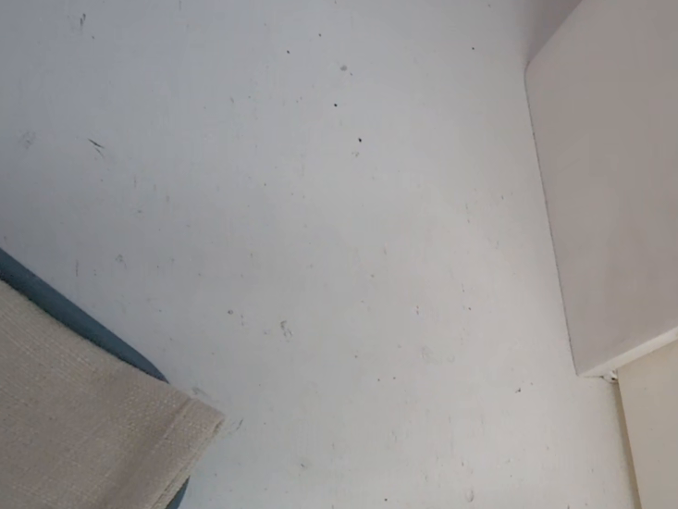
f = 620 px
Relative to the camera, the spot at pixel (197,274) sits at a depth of 25.5 cm.
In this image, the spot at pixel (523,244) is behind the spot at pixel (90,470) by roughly 10.8 cm.
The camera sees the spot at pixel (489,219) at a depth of 31.4 cm.
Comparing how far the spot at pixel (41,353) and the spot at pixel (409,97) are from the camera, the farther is the spot at pixel (409,97).
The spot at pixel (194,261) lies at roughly 25.7 cm from the camera.
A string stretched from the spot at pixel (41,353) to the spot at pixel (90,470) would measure 3.5 cm.
